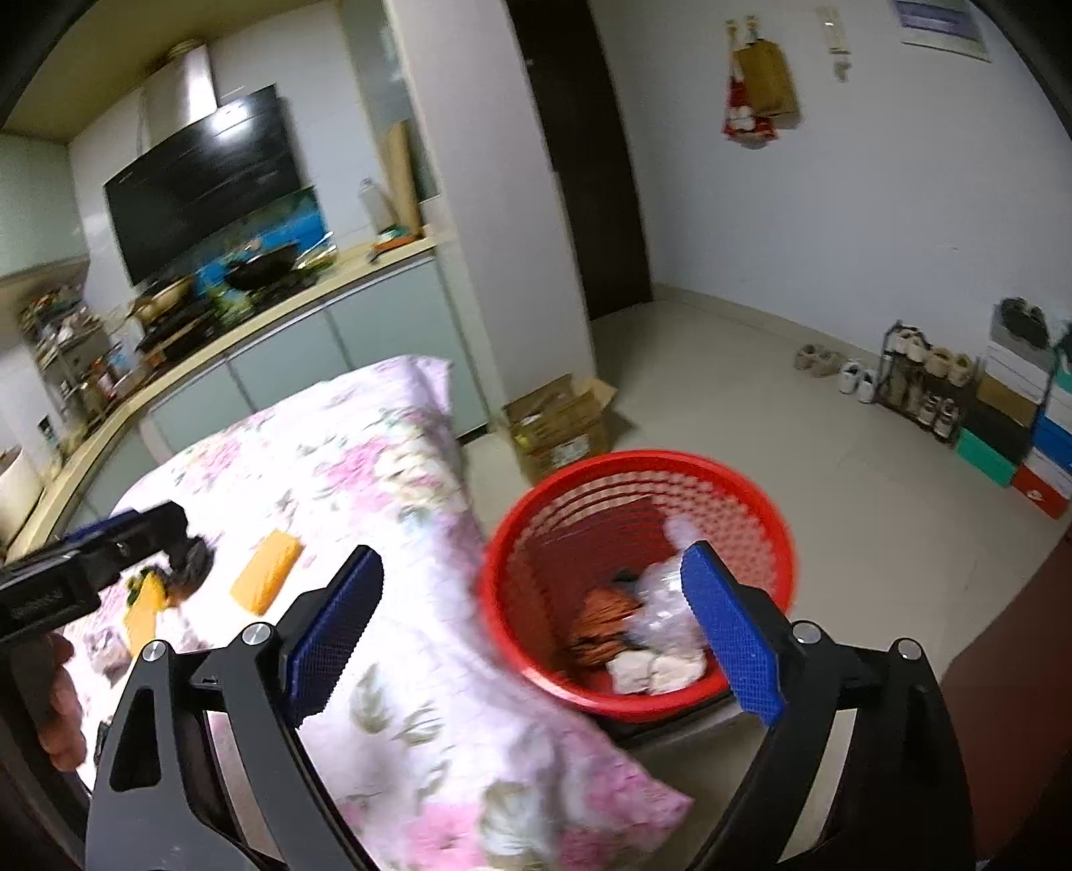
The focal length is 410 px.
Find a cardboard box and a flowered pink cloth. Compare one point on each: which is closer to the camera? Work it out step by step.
Cardboard box: at (556, 425), depth ≈ 117.6 cm
Flowered pink cloth: at (452, 766), depth ≈ 15.3 cm
Depths: 15.3 < 117.6
Answer: flowered pink cloth
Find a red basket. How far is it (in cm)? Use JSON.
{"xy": [586, 524], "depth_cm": 35.1}
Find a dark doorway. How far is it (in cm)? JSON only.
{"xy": [601, 155], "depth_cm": 184.2}
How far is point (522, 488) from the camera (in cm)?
131.8
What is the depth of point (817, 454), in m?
1.11
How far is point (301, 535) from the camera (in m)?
0.31
